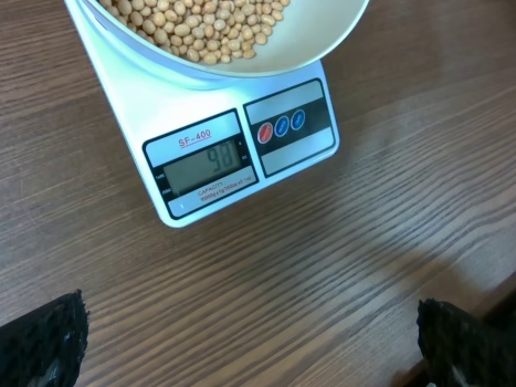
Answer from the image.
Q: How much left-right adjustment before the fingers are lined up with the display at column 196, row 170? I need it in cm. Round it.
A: 4 cm left.
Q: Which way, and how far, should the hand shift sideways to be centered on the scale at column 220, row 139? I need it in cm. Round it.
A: 3 cm left.
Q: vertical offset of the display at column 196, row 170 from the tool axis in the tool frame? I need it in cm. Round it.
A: 2 cm down.
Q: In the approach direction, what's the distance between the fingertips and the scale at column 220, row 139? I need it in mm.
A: 162 mm.
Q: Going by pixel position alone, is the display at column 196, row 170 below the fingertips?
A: No.
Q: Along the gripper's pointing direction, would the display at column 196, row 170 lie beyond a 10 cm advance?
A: Yes.
